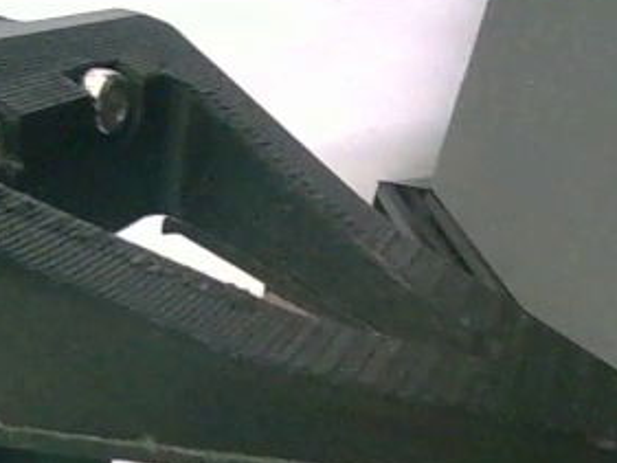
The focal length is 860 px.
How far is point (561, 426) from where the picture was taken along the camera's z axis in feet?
0.230

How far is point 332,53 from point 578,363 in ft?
1.659

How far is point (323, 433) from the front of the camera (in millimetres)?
68

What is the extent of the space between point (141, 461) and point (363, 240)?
0.035 meters

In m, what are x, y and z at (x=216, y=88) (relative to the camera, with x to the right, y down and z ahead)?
(-0.011, -0.017, 0.107)

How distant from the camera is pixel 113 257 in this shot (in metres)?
0.070

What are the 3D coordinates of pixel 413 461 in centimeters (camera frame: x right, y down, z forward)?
(0.9, 1.9, 6.9)

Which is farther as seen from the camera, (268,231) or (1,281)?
(268,231)

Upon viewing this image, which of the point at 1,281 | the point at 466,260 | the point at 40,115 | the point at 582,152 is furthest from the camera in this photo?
the point at 466,260

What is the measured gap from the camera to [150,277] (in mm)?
70

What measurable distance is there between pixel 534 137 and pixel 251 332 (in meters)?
0.374

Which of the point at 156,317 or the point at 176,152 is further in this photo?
the point at 176,152

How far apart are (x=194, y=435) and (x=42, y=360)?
0.013 metres

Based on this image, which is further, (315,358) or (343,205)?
(343,205)

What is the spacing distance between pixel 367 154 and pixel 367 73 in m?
0.060

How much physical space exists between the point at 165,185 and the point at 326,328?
0.137ft

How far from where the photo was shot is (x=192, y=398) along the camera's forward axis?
67 mm

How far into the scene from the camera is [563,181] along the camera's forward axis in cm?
39.0

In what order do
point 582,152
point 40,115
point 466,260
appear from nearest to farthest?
point 40,115
point 582,152
point 466,260

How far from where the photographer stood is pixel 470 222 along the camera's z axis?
18.77 inches

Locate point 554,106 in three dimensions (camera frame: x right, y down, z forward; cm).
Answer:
(11.8, -6.0, 40.6)

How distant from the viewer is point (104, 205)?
101mm

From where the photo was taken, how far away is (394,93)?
1.928 ft
